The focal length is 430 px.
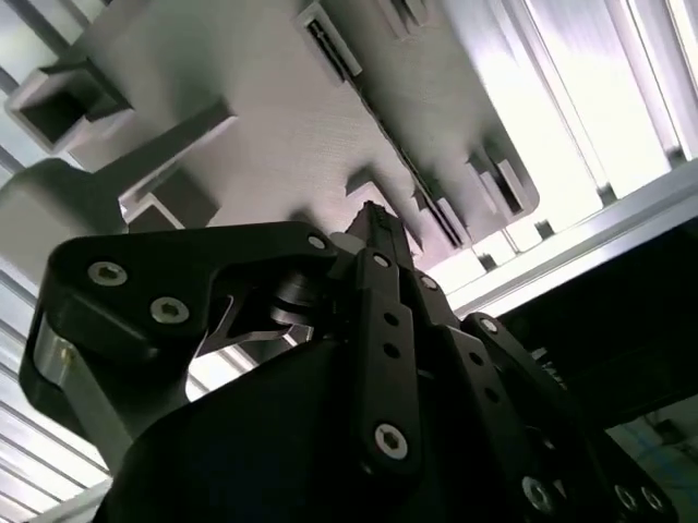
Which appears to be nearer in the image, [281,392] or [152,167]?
[281,392]

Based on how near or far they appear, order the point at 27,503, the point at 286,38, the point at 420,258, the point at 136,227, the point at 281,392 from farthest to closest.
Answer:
the point at 27,503 > the point at 420,258 > the point at 136,227 > the point at 286,38 > the point at 281,392

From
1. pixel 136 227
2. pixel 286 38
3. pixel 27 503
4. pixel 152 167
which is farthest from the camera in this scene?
pixel 27 503

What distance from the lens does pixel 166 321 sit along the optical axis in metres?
0.07

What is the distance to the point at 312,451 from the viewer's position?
2.63 inches

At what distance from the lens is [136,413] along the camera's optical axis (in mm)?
69

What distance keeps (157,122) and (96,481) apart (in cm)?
37.2

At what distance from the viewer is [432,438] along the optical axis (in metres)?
0.08

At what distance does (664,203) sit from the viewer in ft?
0.84

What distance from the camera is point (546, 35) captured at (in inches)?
8.34

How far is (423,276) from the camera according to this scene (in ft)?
0.43

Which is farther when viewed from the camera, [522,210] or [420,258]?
[420,258]

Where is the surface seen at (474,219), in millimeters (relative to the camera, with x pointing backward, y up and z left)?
(-258, 23, -76)

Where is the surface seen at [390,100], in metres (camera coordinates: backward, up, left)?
(-0.226, 0.082, -0.023)

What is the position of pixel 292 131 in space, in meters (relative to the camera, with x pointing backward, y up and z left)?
(-0.235, 0.069, 0.030)

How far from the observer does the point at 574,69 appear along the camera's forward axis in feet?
0.72

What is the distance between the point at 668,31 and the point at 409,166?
0.14 metres

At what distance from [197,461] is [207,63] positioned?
21.3 centimetres

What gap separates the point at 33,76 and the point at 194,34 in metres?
0.07

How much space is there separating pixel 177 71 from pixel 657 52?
0.800 feet

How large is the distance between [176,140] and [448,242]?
0.15 m

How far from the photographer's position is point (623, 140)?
23.6 centimetres
